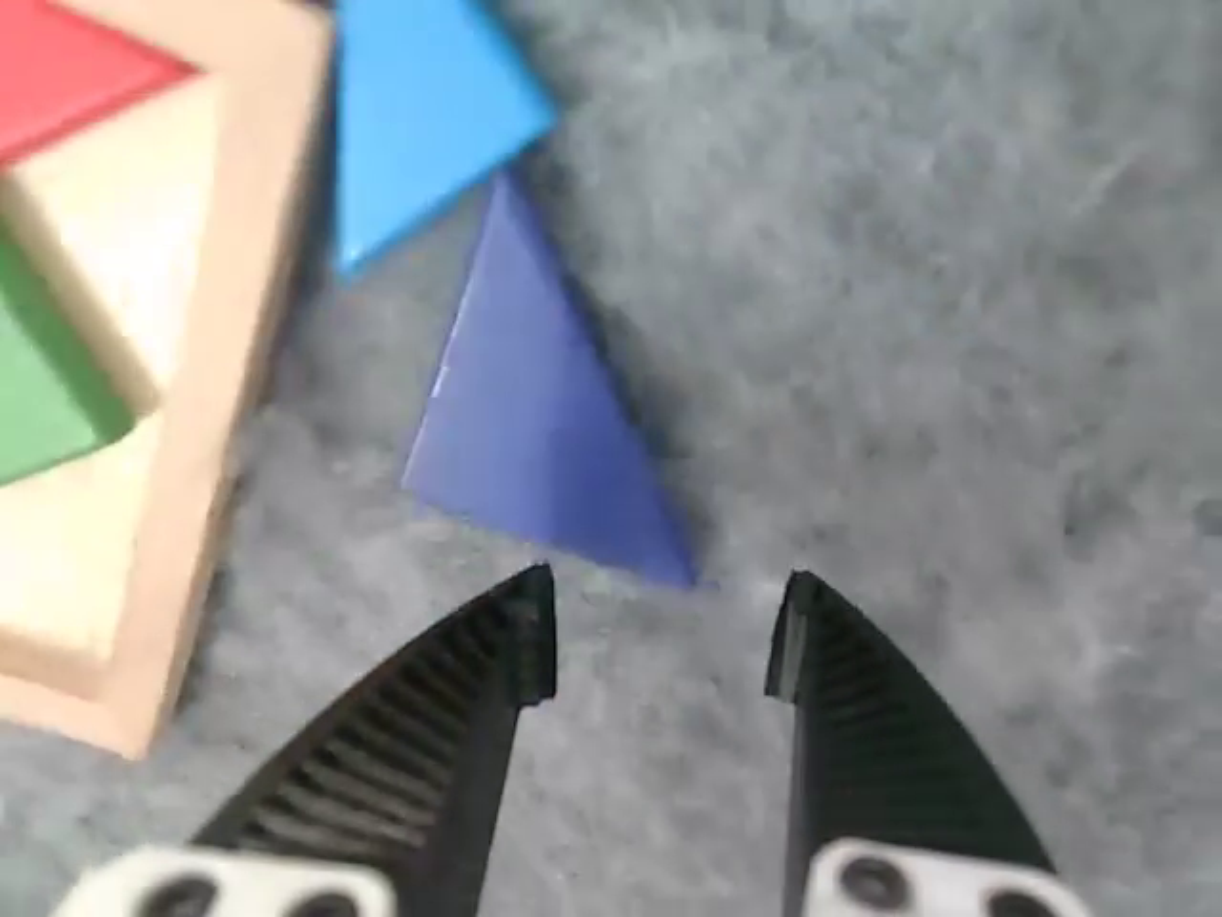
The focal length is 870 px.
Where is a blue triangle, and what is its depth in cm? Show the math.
Location: (527, 449)
Opposite edges: (406, 467), (607, 374)
Size in pixels = sqrt((607 - 406)^2 + (467 - 374)^2) = 221 px
Real size ≈ 3.3 cm
Distance = focal length * real size / size in pixels = 870 * 3.3 / 221 = 13.0 cm
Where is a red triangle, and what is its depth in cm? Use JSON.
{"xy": [69, 71], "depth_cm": 9.6}
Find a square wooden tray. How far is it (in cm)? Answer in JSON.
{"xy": [107, 535], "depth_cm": 13.2}
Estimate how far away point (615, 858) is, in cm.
16.2
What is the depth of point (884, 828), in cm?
8.1
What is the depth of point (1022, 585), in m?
0.133
